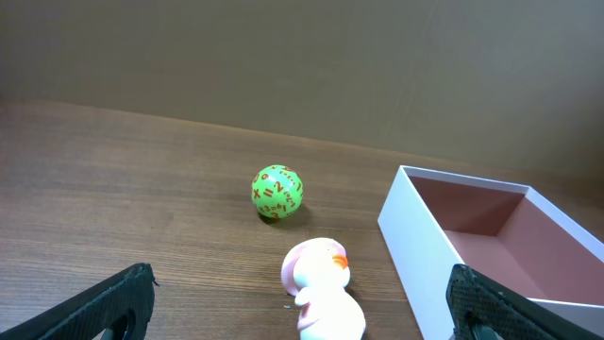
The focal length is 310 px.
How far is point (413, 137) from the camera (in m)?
0.65
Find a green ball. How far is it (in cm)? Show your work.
Location: (277, 187)
Edges: (277, 165), (277, 217)
Size in the image = 217 - 165 = 52 px
Physical size ≈ 6.2 cm
Depth = focal length * physical size / size in the image = 310 * 6.2 / 52 = 37.0 cm
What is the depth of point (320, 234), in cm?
37.7
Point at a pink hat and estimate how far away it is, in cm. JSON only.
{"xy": [322, 242], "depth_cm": 29.6}
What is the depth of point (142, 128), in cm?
51.6
